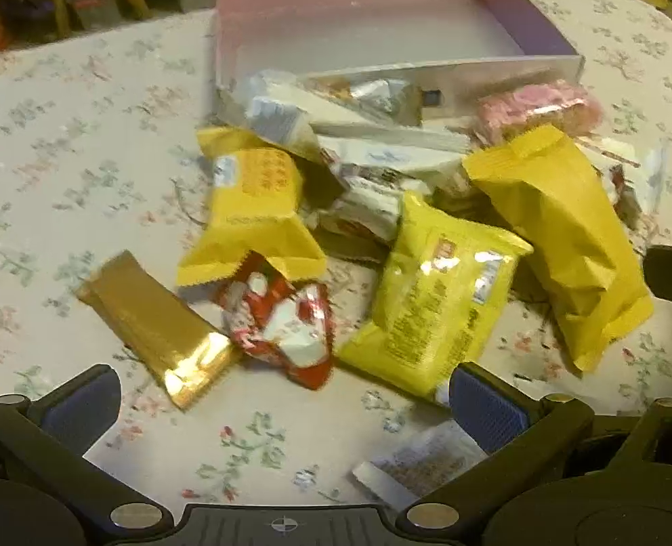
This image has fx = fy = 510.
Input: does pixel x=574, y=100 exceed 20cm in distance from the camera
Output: Yes.
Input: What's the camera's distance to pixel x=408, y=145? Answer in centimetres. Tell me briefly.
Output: From the lens, pixel x=408, y=145 is about 25.0cm away.
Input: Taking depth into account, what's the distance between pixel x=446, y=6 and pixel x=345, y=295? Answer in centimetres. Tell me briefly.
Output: The distance of pixel x=446, y=6 from pixel x=345, y=295 is about 33.2cm.
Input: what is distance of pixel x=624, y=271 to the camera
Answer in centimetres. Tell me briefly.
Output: The camera is separated from pixel x=624, y=271 by 21.5cm.
